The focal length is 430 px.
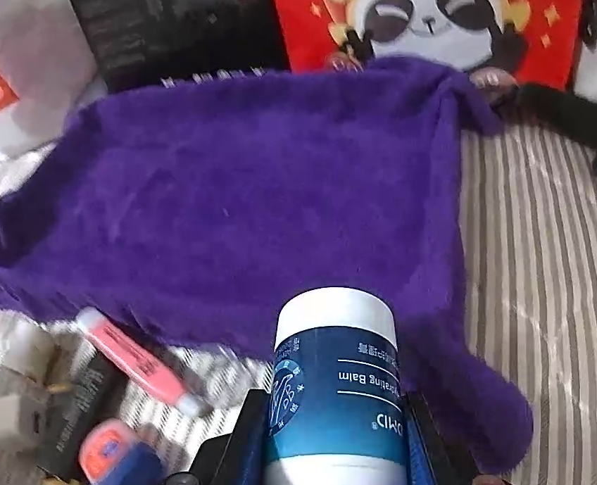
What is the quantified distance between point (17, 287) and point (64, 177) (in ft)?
0.452

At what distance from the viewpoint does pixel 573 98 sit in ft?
0.849

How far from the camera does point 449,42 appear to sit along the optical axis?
0.280 m

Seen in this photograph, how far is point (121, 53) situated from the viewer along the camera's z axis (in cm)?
38.3

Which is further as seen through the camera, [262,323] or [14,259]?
[14,259]

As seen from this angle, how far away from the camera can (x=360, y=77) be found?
0.962 feet

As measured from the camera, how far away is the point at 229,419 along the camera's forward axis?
0.613 feet

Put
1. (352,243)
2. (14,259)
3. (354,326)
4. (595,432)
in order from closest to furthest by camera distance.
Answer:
(354,326), (595,432), (352,243), (14,259)

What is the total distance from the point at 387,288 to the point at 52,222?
275 mm

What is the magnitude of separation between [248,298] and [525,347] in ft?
0.465

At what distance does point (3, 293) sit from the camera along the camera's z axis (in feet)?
0.827

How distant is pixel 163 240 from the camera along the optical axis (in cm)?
27.0

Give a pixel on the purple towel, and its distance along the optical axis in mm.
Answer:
(242,208), 273 mm

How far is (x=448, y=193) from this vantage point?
0.674ft

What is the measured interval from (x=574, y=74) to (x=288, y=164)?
232mm

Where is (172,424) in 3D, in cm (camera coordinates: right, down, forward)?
(-6.3, 8.7, 19.1)

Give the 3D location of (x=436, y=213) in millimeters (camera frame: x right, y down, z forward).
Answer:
(66, -15, 201)

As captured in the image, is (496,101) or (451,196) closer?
(451,196)
